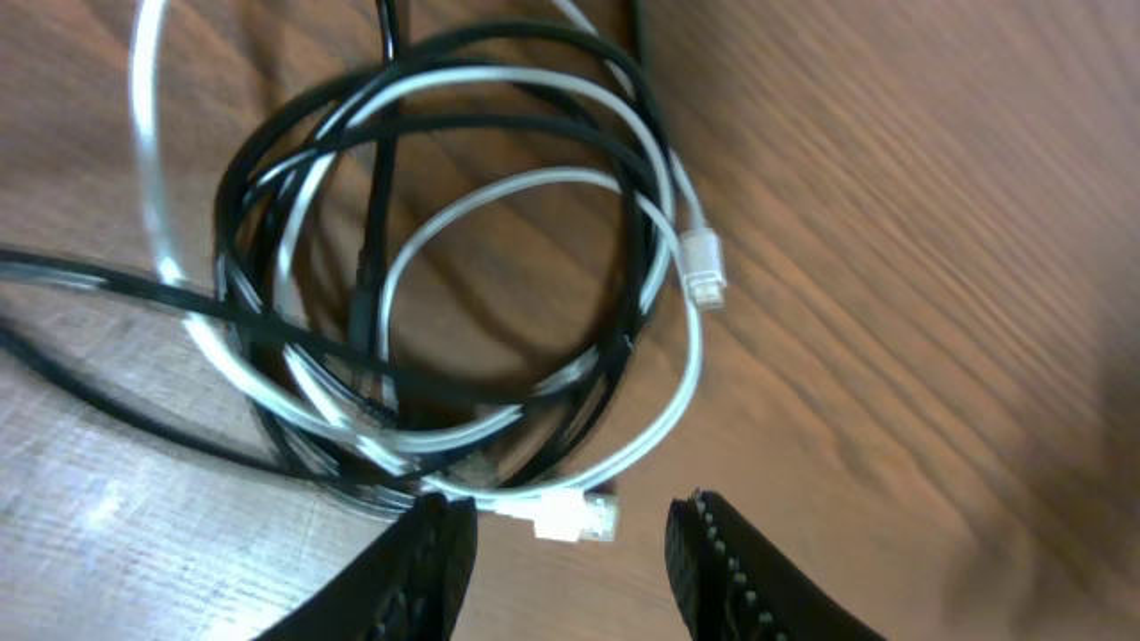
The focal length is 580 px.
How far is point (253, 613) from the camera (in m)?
0.158
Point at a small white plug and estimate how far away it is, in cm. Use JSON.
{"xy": [706, 282], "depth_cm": 17.5}
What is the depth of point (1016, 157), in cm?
23.4
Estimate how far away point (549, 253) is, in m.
0.173
